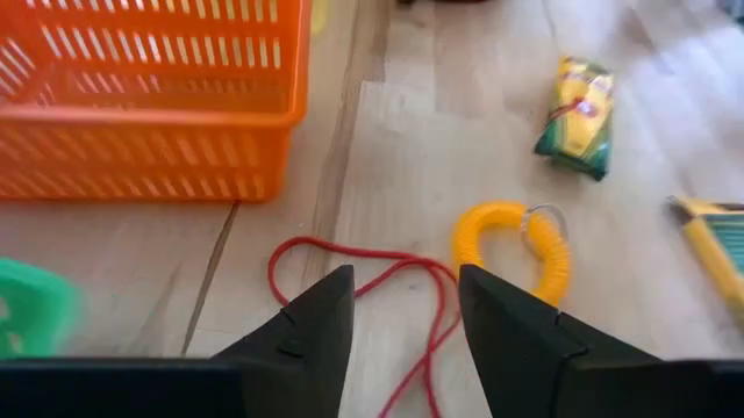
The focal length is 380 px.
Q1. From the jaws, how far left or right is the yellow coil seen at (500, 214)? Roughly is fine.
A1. 5 centimetres right to line up with the yellow coil seen at (500, 214).

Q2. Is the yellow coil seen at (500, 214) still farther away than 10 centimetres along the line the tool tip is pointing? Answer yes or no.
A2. No

